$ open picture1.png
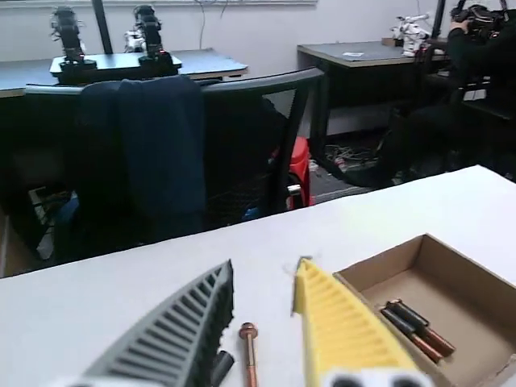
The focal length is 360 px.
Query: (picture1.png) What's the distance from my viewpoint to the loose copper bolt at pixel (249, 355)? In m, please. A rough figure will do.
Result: I'd estimate 0.4 meters.
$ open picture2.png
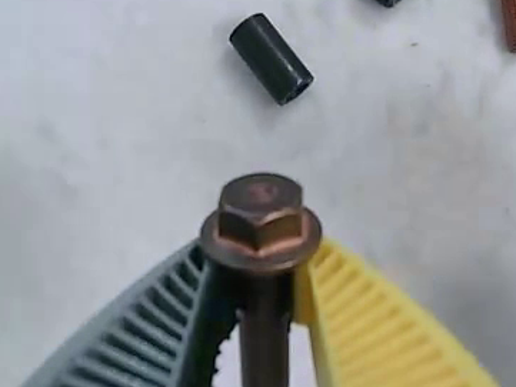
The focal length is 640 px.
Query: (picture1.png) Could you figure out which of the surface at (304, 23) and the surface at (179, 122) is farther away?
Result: The surface at (304, 23), by depth.
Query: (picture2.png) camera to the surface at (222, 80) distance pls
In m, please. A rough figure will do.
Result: About 0.3 meters.
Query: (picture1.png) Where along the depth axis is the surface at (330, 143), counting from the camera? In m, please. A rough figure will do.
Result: Roughly 2.6 meters from the viewpoint.
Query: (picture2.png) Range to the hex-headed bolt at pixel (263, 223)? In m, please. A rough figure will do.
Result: Approximately 0.1 meters.
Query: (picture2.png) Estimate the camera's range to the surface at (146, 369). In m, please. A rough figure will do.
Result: The camera is 0.1 meters from the surface at (146, 369).
